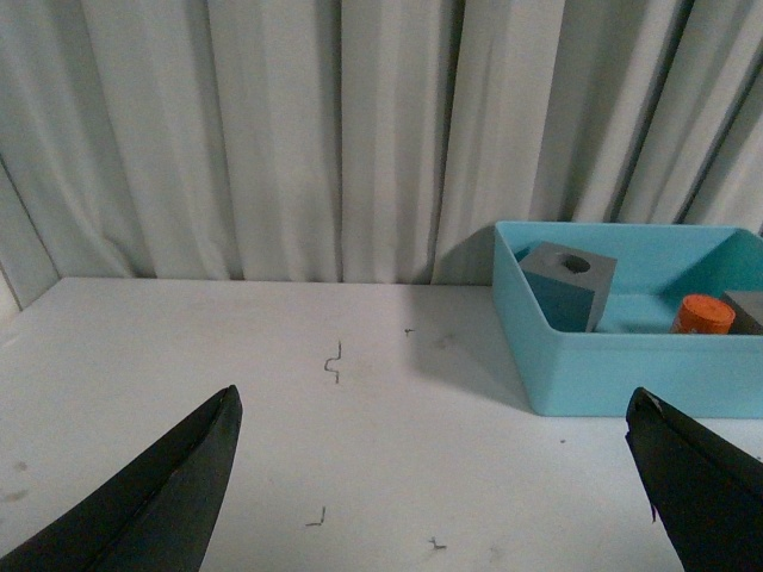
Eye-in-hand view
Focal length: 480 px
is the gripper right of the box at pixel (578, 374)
no
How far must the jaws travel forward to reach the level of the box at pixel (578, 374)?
24.6 cm
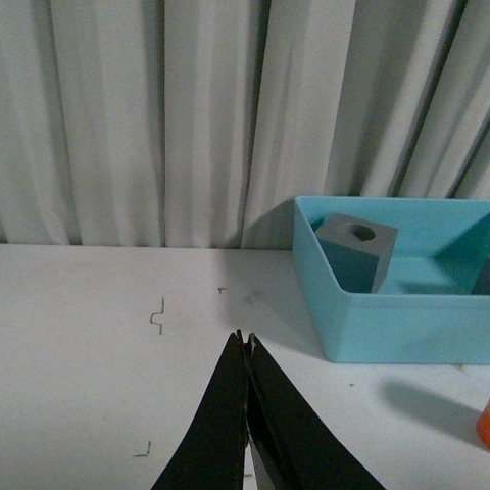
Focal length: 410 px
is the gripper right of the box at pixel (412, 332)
no
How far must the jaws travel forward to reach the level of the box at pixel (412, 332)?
24.6 cm
